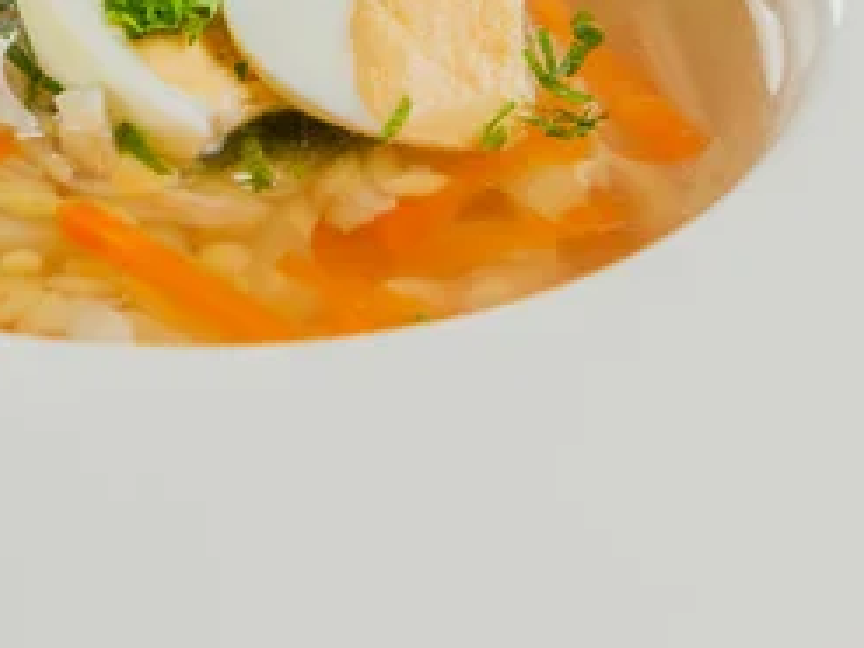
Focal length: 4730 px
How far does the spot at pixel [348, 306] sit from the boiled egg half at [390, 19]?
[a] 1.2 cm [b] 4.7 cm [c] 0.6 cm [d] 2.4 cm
b
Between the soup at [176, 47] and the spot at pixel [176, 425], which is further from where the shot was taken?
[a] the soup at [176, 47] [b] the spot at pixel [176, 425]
a
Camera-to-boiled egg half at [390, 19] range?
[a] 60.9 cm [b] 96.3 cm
a
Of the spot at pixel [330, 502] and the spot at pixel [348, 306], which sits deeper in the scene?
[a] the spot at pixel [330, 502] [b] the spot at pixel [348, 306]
b
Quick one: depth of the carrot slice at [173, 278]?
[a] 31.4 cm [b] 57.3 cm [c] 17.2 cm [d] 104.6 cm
b
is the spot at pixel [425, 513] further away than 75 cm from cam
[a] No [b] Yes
a
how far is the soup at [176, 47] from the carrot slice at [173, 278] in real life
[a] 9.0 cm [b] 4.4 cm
b
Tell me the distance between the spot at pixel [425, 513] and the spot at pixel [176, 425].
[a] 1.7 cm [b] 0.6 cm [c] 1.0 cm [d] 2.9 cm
d
